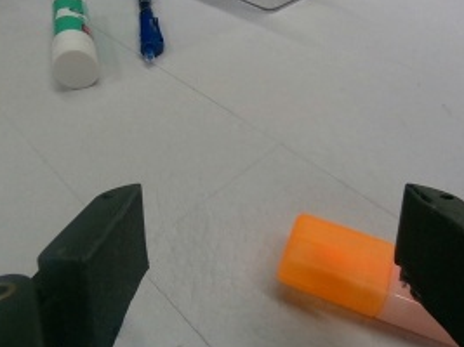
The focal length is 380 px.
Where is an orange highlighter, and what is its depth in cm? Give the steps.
Pixel: (339, 266)
Opposite edges: (363, 314), (388, 244)
Size in pixels = √((388 - 363)² + (314 - 244)²) = 74 px
True size ≈ 2.6 cm
Distance from the camera = focal length · true size / size in pixels = 380 · 2.6 / 74 = 13.4 cm
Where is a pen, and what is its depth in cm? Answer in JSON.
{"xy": [152, 40], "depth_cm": 24.8}
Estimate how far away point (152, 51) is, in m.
0.246
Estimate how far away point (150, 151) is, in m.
0.193
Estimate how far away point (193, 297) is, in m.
0.142
